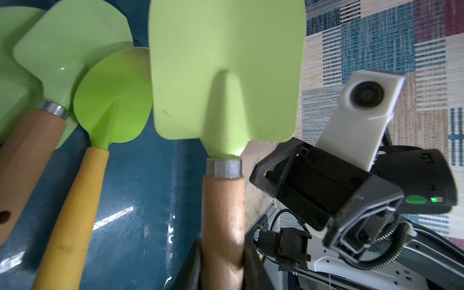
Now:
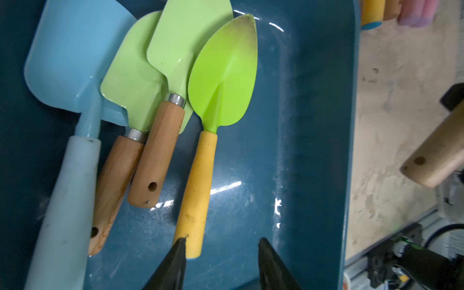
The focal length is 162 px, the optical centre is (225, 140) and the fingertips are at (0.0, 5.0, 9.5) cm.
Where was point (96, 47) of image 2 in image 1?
out of view
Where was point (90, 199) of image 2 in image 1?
out of view
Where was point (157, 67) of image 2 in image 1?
[29, 68]
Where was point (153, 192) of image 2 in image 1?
[4, 225]
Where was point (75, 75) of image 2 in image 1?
out of view
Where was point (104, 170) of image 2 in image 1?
out of view
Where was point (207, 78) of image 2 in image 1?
[99, 94]
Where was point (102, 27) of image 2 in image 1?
out of view
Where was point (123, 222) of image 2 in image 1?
out of view
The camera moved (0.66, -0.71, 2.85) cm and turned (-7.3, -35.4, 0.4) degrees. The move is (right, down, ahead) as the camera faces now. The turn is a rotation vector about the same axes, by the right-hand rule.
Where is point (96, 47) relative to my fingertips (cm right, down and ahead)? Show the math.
Match in image 1: out of view, so can't triangulate
Estimated depth: about 10.5 cm
Right of the camera: about -8.3 cm
Down from the camera: about -5.7 cm
From the fingertips = (right, down, depth) - fingertips = (-8.3, -5.7, 10.5) - (0.0, 5.0, 9.5) = (-8.3, -10.7, 1.0) cm
If I closed now, would that point be between the fingertips? no
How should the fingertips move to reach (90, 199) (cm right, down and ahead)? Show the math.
Match in image 1: out of view, so can't triangulate
Estimated depth: about 10.4 cm
Right of the camera: about -8.6 cm
Down from the camera: about 3.5 cm
From the fingertips = (right, down, depth) - fingertips = (-8.6, 3.5, 10.4) - (0.0, 5.0, 9.5) = (-8.6, -1.5, 0.9) cm
If I closed now, would that point be between the fingertips? no
